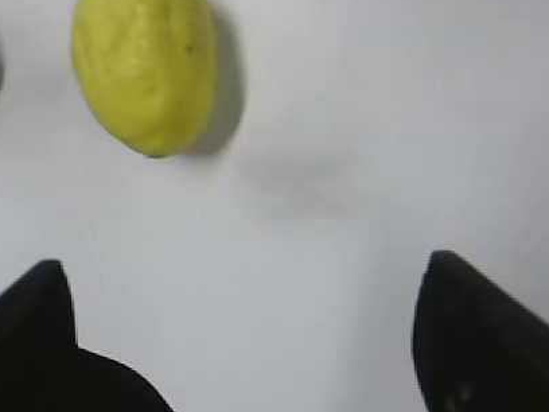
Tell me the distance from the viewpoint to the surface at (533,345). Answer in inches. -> 3.6 inches
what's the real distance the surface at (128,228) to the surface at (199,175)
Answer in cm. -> 4.7 centimetres
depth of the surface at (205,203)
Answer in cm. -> 32.7 centimetres
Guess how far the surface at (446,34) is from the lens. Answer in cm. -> 29.5 centimetres
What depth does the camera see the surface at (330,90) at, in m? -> 0.309 metres
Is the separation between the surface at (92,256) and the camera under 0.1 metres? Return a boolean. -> False
